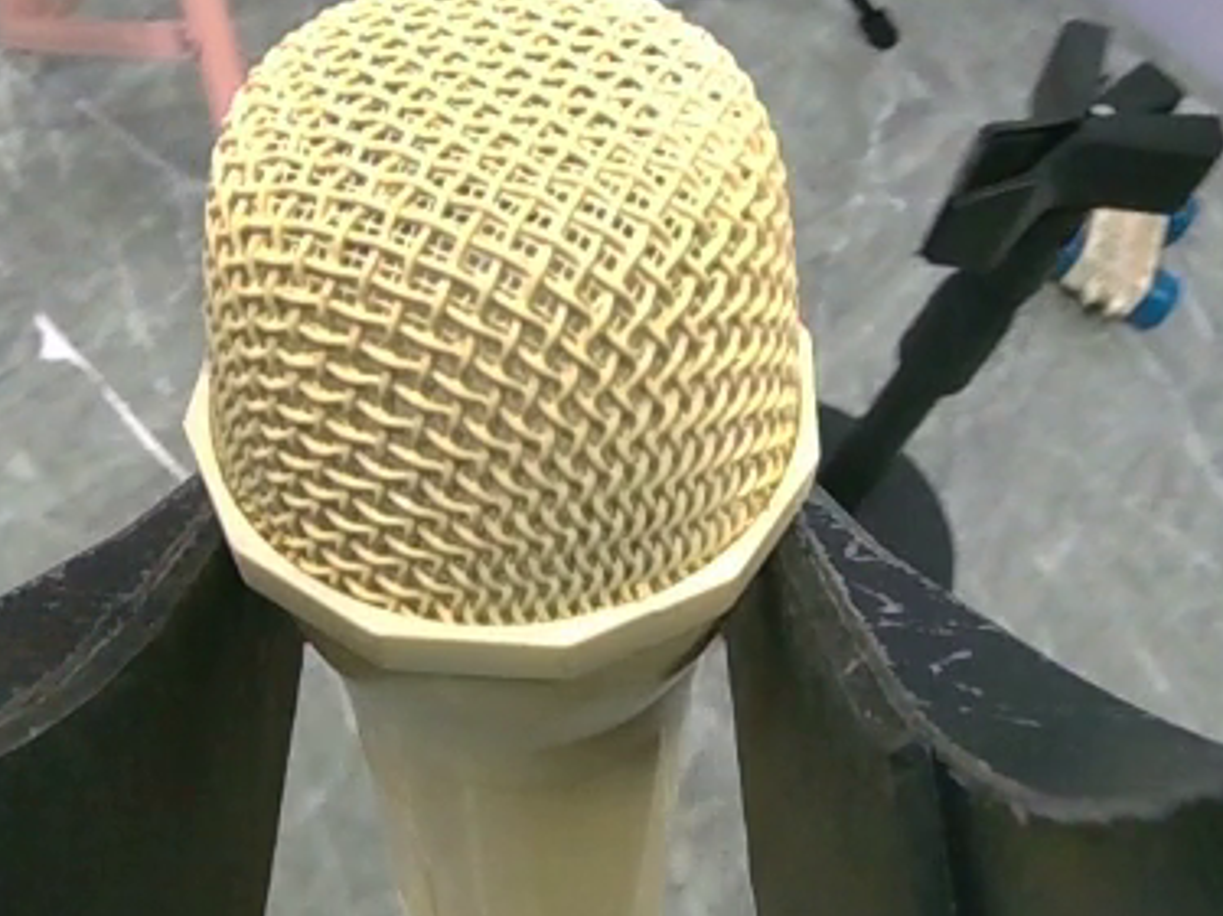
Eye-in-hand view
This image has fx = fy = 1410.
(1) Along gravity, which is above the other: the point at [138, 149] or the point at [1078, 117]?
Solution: point at [1078, 117]
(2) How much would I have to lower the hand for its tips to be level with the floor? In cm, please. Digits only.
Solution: 28.6
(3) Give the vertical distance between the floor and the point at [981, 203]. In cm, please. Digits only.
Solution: 20.7
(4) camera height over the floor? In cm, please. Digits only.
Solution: 40.9
